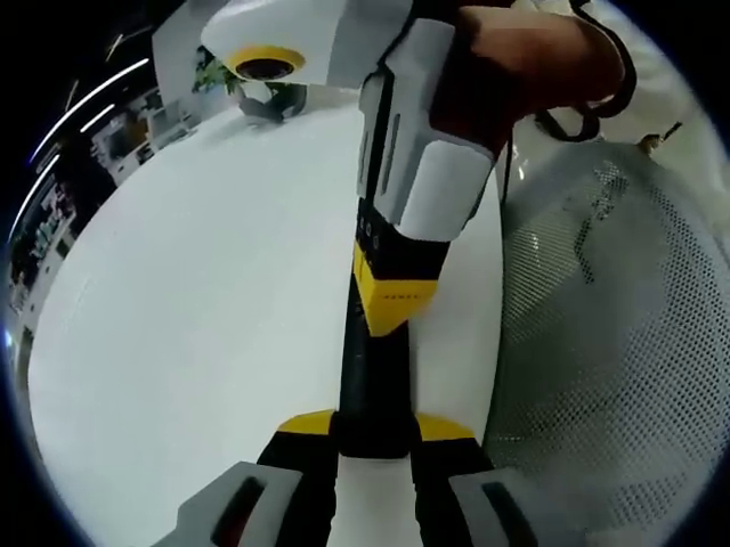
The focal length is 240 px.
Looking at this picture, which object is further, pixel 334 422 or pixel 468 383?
pixel 468 383

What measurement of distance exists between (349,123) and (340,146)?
12.3 cm

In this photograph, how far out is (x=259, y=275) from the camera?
175mm

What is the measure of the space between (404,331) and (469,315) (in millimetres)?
49

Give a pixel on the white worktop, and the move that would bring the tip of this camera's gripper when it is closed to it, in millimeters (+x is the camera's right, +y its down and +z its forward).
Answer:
(194, 296), offset (-154, -45, 40)

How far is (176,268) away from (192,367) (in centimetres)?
11.7

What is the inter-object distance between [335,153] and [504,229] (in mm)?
238

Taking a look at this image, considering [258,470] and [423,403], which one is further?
[423,403]

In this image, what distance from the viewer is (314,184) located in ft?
0.803

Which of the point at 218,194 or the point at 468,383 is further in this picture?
the point at 218,194

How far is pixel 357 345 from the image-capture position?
0.132 meters

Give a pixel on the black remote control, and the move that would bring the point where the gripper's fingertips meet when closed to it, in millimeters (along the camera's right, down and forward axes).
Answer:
(372, 382), offset (0, -2, -3)

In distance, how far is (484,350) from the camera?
0.460 ft

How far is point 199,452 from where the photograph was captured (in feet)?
0.322

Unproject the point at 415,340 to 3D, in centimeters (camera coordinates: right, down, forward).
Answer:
(2.4, 3.1, 14.6)

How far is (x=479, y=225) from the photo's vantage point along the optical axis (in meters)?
0.206

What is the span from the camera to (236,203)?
234mm

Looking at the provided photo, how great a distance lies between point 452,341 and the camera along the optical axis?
0.145 metres

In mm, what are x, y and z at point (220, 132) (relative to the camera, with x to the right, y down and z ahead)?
(-424, -429, 448)

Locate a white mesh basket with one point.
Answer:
[605, 342]
